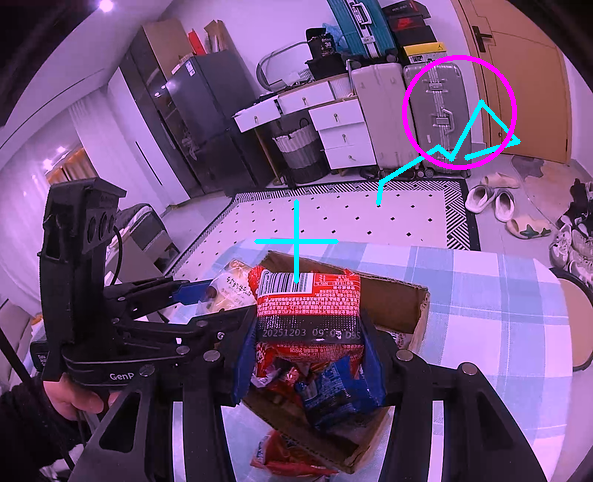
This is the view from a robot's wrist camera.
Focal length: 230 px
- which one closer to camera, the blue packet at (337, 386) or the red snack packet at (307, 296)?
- The red snack packet.
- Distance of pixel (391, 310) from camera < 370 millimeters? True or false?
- True.
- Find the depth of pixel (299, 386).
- Around 208 millimeters.
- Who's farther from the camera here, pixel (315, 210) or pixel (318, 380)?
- Pixel (315, 210).
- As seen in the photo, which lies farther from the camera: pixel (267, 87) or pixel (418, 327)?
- Pixel (267, 87).
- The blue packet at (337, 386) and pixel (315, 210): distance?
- Around 1312 millimeters.
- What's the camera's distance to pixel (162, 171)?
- Around 2501 millimeters.
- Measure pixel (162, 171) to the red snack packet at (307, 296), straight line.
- Around 3333 millimeters.
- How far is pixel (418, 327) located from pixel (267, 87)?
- Around 2197 millimeters.
